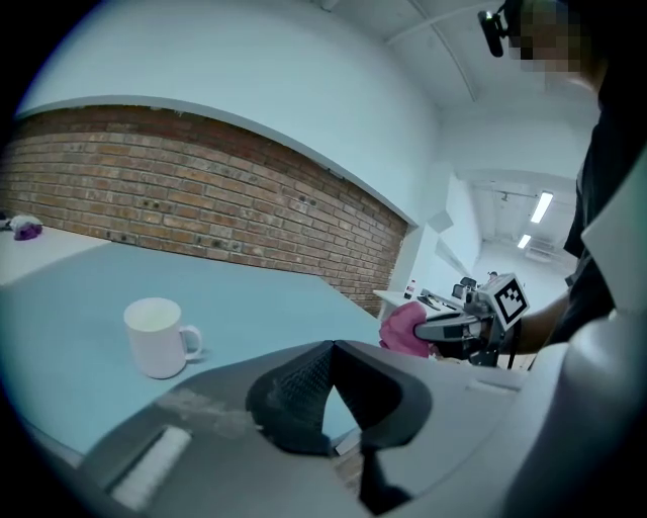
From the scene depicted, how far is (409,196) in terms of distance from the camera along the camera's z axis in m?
1.107

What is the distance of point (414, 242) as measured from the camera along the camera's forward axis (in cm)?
130.6

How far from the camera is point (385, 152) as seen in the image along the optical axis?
85.9 cm

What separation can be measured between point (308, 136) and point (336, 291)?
0.794m

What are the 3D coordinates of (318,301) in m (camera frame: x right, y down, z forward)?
(-0.029, 0.151, 0.599)

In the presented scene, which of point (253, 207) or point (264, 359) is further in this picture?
point (253, 207)

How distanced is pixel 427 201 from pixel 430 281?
1.400 meters

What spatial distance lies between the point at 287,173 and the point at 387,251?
3.396 ft

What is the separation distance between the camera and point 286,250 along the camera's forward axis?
33.74 inches

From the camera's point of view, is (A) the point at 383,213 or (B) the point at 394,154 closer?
(B) the point at 394,154

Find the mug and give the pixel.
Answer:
[157,337]

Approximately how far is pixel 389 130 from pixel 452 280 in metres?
3.181

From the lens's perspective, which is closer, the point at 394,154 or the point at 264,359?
the point at 264,359

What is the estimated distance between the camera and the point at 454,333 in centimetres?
18.3

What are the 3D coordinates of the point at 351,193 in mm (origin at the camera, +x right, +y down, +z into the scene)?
(169, -475, 968)

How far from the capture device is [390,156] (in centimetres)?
89.0

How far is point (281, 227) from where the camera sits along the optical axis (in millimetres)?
806

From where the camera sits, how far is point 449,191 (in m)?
1.064
